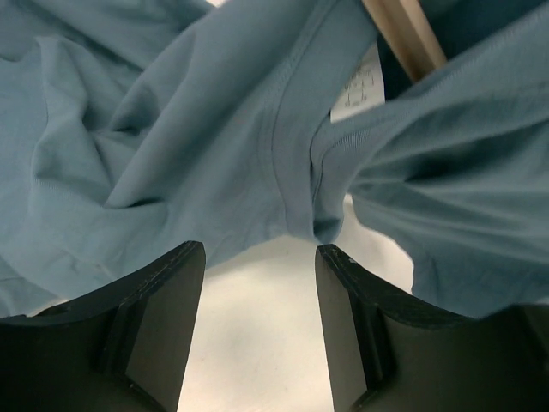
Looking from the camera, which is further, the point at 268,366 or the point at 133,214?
the point at 268,366

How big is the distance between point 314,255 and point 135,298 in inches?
11.65

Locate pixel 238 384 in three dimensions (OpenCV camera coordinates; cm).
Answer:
(-3.1, 16.1, 30.9)

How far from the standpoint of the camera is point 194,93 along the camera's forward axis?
14.9cm

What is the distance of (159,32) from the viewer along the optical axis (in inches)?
10.77

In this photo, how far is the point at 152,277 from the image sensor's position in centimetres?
9.8

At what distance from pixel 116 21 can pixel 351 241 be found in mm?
313

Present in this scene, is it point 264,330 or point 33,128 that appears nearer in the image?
point 33,128

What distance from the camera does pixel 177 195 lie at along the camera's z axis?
20.0 cm

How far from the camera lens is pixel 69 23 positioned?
246mm

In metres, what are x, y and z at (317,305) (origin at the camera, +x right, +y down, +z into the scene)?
(0.050, 0.102, 0.362)

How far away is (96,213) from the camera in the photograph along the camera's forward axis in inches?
7.44

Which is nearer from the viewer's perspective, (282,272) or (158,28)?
(158,28)

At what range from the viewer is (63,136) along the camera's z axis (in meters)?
0.203

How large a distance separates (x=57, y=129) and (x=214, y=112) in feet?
0.372

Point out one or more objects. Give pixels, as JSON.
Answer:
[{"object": "hanger", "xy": [403, 34]}]

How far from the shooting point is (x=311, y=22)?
13.4 cm

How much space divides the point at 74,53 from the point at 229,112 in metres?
0.171
